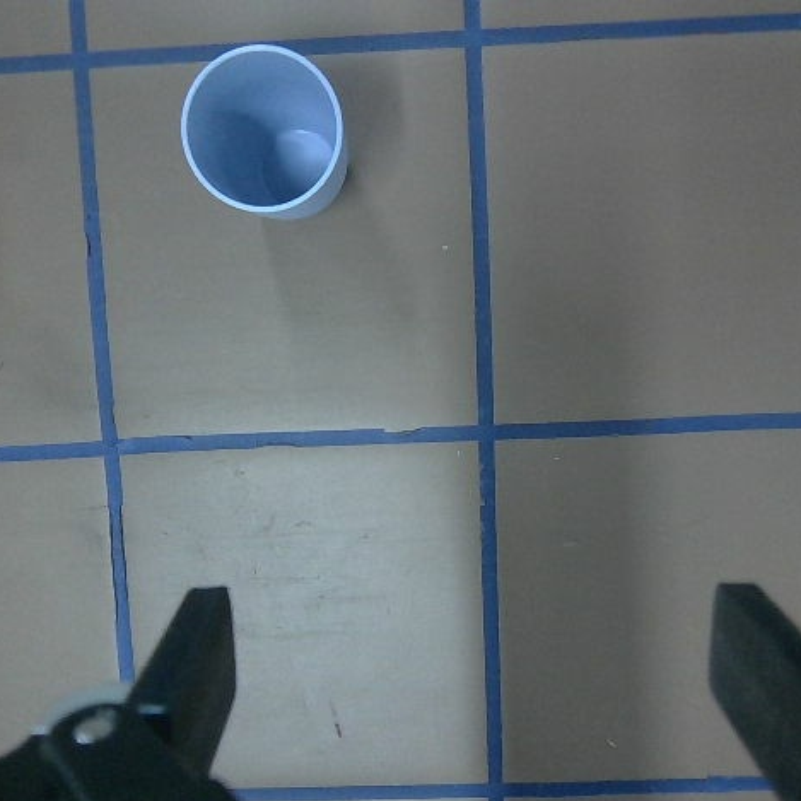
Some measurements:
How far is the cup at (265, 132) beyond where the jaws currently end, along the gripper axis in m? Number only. 0.341
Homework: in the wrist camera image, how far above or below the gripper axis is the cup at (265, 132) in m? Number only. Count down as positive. -0.132
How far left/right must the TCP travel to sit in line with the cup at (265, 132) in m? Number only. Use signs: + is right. -0.106
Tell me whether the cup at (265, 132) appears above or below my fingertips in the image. above
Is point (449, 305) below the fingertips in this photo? no
